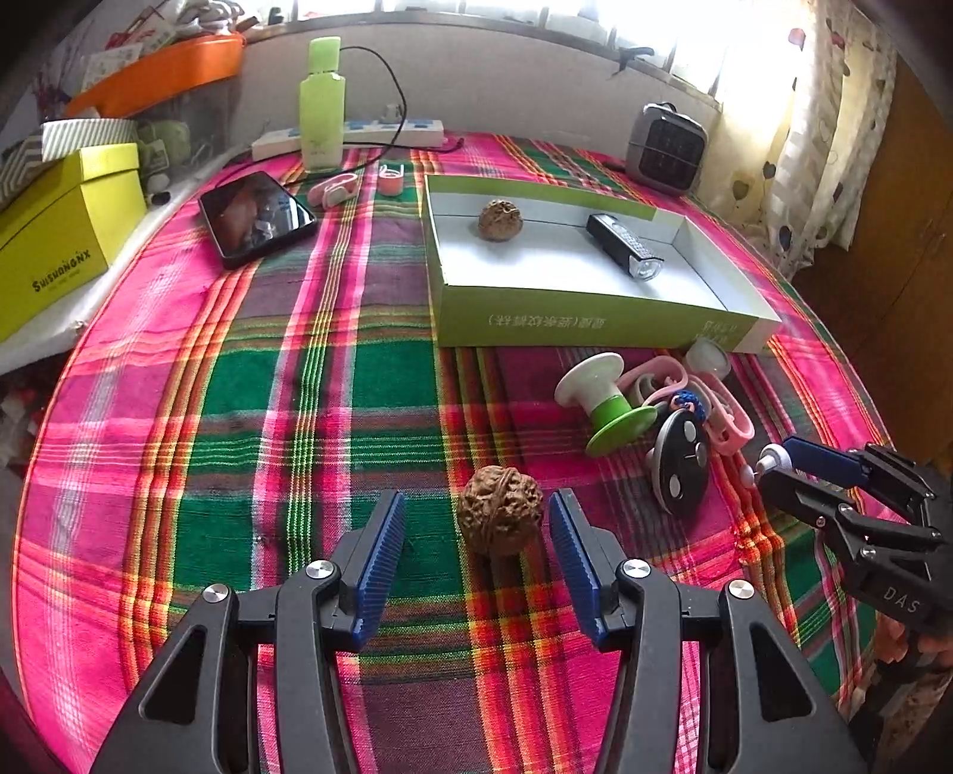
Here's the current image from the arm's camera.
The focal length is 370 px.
**Question:** what is distance between the small heater at <667, 149> and the black-and-silver flashlight at <626, 246>
**Answer:** I'd say 33.2 centimeters.

**Question:** Width across the brown walnut at <501, 517>, please.
**Answer:** Around 2.7 centimeters across.

**Question:** What is the Euclidean distance between the phone at <257, 218> and the green open box at <596, 325>?
**Answer:** About 25.1 centimeters.

